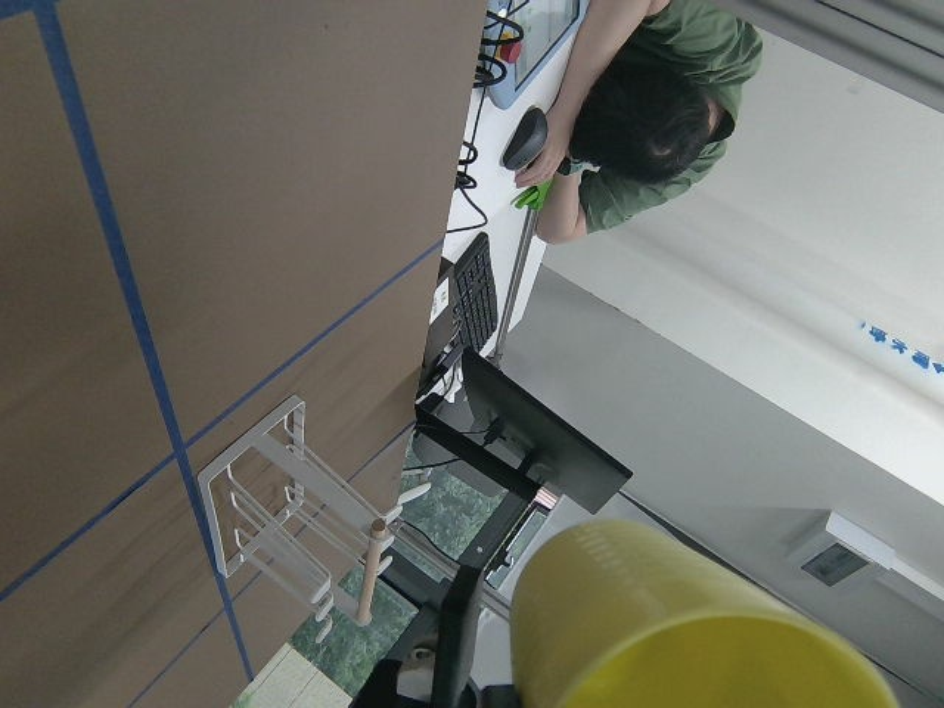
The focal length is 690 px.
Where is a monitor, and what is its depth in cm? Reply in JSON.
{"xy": [575, 468], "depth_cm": 113.7}
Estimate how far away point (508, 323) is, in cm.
172.6
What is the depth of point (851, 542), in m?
2.36
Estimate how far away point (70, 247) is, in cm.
38.7
